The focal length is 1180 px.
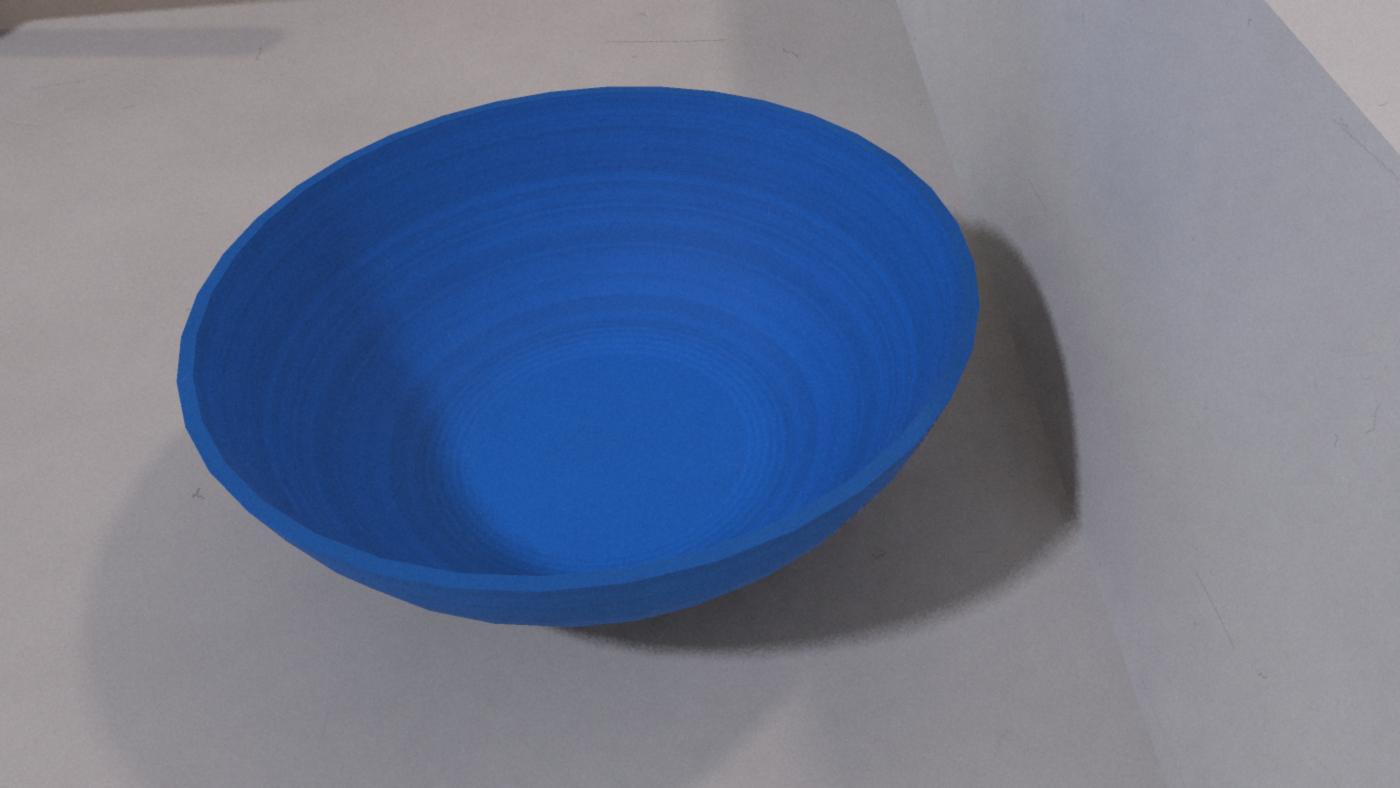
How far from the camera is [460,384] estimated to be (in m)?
0.285

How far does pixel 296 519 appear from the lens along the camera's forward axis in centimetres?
21.2

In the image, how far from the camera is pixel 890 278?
26.0 cm

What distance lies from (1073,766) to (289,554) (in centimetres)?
16.5

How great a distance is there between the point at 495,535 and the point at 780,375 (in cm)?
7.6

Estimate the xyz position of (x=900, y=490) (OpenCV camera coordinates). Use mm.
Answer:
(44, 21, 260)

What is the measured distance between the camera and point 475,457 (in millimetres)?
269

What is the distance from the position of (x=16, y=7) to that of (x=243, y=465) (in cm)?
36.7

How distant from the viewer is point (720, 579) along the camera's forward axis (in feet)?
0.623

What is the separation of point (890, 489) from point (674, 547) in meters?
0.051

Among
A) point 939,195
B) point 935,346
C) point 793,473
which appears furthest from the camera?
point 939,195

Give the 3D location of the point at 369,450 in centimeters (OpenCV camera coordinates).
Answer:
(-7.3, 1.2, 25.9)

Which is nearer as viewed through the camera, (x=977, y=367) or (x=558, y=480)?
(x=558, y=480)

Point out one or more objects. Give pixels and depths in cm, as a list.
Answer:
- bowl (580, 351): 29.3 cm

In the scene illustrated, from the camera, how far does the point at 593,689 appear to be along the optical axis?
227 mm

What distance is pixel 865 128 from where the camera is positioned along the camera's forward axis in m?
0.372

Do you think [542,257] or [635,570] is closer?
[635,570]

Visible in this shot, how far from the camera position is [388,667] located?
0.764 feet
